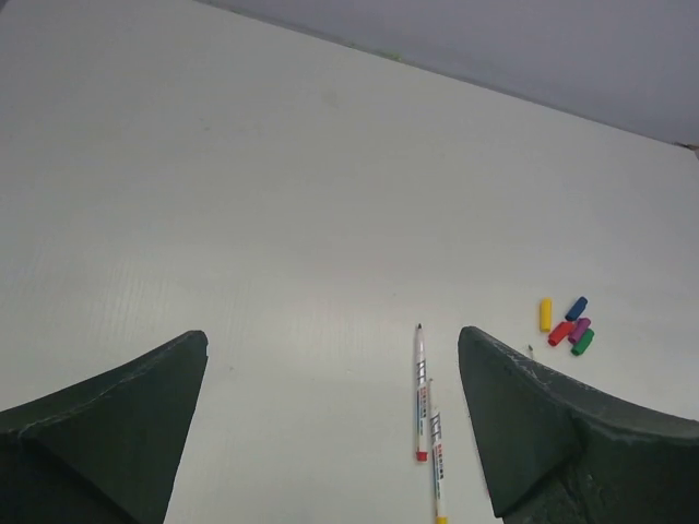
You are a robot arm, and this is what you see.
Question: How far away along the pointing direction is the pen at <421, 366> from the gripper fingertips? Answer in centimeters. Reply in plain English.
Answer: To be level with the pen at <421, 366>, the gripper must still advance 13.4cm.

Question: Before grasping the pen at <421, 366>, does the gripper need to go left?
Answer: no

